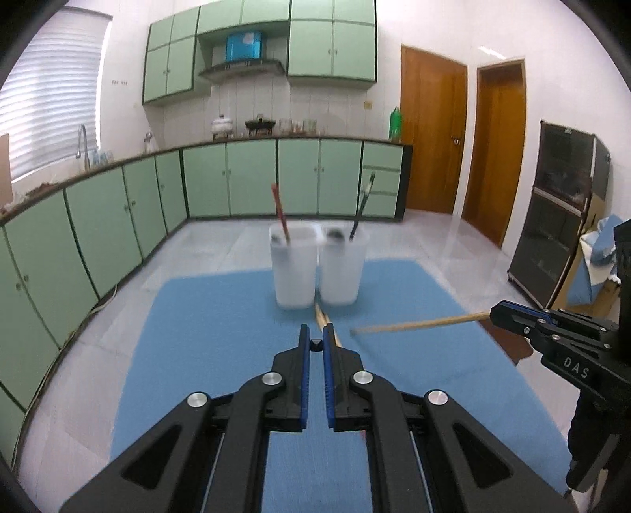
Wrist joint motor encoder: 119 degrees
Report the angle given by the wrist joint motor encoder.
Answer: 119 degrees
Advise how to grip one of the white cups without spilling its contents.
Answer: gently, keeping it upright
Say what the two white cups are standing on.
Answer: a blue surface
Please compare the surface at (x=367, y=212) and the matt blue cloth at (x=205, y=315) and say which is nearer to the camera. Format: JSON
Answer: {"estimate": "matt blue cloth at (x=205, y=315)"}
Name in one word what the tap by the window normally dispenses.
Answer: water
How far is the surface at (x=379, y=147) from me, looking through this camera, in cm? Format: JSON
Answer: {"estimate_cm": 187}
